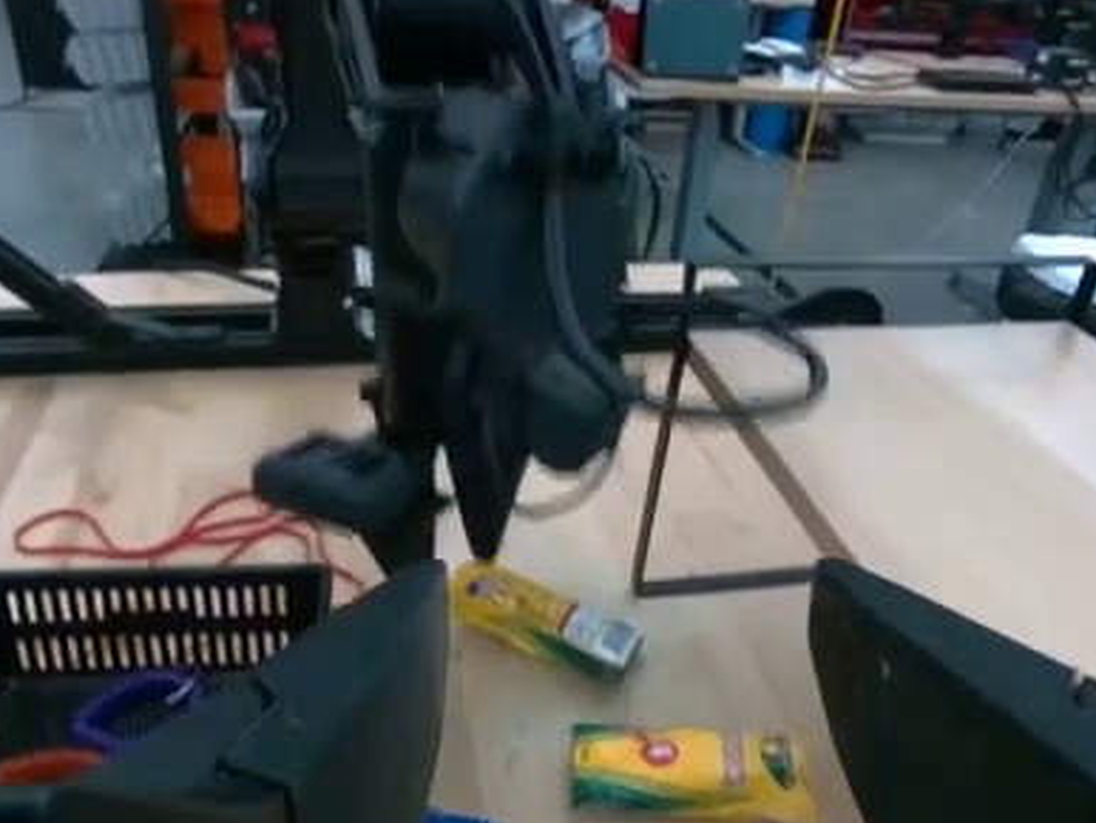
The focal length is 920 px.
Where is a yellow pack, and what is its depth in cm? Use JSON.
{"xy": [506, 605], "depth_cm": 42.7}
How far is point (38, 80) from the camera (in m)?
3.631
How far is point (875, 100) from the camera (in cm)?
210.3
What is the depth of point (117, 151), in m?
2.502
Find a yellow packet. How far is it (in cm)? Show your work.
Pixel: (668, 773)
Endpoints: (570, 764), (805, 780)
Size in pixels = √((805 − 570)² + (780 − 764)²) = 236 px
Physical size ≈ 9.4 cm
Depth = focal length × physical size ÷ size in pixels = 920 × 9.4 ÷ 236 = 36.6 cm
